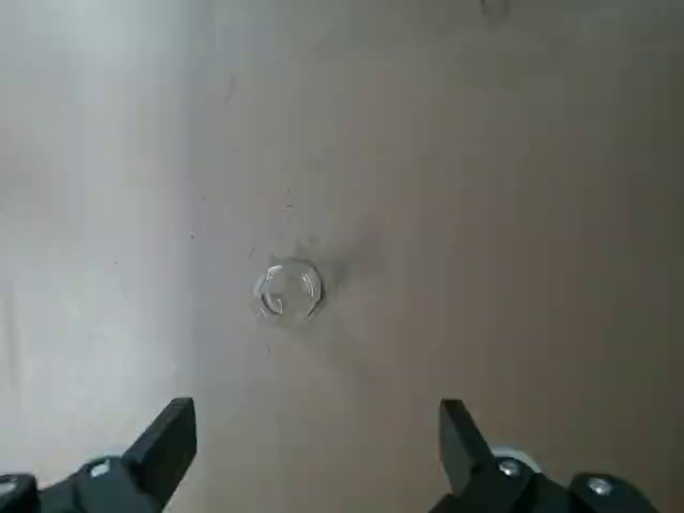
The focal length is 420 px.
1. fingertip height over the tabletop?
I'd estimate 420mm.
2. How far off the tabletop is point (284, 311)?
Its height is 0mm.
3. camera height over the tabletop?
The camera is at 573mm.
